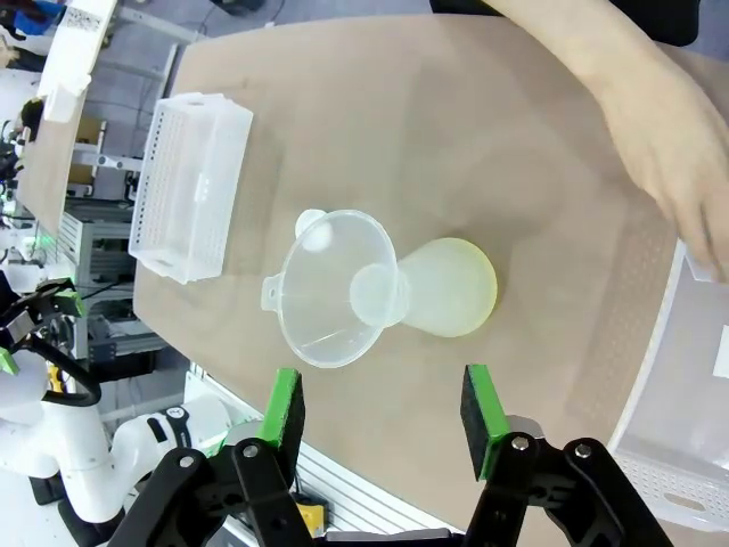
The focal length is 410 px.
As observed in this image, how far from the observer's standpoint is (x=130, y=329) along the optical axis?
5.753ft

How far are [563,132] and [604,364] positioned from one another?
0.237 metres

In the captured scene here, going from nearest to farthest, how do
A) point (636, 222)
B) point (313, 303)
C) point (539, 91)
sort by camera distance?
point (313, 303) → point (636, 222) → point (539, 91)

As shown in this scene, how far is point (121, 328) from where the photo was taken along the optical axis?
5.710 ft

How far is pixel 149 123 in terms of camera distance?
2.364 m

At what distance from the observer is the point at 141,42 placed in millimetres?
2571

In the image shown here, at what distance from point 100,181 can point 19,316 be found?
2.936m

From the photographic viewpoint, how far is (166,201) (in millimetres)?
705

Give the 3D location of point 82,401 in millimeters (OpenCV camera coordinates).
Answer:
(-412, 176, 483)

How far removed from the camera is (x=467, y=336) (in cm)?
43.3

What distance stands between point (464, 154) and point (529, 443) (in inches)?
15.07

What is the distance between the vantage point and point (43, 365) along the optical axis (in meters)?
0.450

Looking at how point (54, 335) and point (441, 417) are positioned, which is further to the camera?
point (54, 335)

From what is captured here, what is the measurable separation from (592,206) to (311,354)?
0.992 feet

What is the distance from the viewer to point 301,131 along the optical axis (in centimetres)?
54.8

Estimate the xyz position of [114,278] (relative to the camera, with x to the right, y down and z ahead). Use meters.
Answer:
(-1.367, -0.010, 1.960)

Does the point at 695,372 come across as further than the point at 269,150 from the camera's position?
No

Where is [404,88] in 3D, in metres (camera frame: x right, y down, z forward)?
(0.047, -0.234, 0.465)

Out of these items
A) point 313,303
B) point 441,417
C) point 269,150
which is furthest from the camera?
point 269,150

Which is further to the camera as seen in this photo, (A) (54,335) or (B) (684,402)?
(A) (54,335)

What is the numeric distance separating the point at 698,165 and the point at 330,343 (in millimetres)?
272

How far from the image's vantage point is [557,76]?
1.216 ft

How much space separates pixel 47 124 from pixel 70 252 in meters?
0.633
